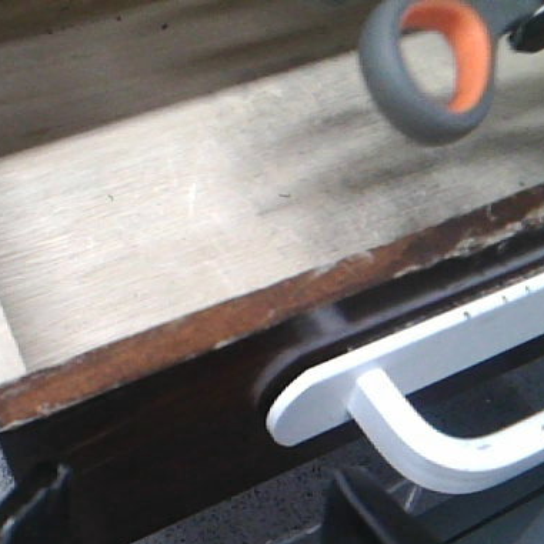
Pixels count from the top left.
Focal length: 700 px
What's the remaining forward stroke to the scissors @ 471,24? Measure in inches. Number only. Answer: 5
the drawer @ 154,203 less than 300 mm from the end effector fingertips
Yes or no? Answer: yes
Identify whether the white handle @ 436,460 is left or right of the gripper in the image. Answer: right
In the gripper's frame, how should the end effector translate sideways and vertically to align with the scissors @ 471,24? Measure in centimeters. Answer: right 8, up 8
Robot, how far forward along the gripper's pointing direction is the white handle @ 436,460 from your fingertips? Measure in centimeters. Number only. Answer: 3
